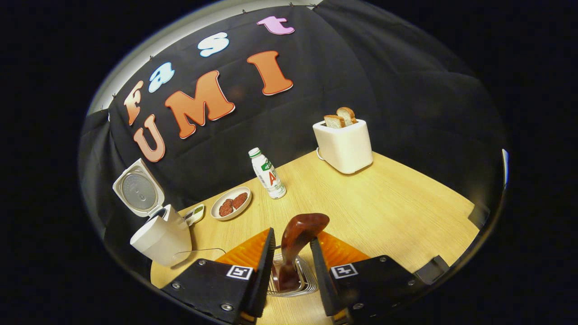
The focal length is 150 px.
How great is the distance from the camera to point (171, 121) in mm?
578

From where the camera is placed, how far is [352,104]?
2.187ft

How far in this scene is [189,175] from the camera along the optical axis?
72.8 centimetres

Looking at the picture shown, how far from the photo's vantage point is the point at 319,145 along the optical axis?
0.534 meters

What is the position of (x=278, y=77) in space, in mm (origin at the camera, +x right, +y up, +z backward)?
(-53, 495, -580)

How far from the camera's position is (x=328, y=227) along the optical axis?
11.27 inches

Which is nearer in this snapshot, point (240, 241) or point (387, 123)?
point (240, 241)

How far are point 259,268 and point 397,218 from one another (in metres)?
0.285

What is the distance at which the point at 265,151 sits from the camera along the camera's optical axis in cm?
73.2

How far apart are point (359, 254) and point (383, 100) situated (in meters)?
0.858

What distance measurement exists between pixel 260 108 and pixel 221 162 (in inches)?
15.20

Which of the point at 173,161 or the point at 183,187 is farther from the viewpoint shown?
the point at 183,187

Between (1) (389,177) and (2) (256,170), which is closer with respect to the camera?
(1) (389,177)

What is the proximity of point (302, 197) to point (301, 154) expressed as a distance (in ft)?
1.227

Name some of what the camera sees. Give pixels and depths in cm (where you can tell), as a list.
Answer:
- toaster (346, 146): 36.4 cm
- counter (389, 203): 25.9 cm
- white bottle (268, 173): 43.3 cm
- white plate (231, 204): 54.2 cm
- wooden spoon (298, 234): 10.4 cm
- silver wire chopstick holder (304, 283)

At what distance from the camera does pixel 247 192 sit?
58.2 cm

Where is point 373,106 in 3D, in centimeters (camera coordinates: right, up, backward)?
(50.1, 39.8, -67.4)

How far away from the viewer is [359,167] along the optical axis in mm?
392
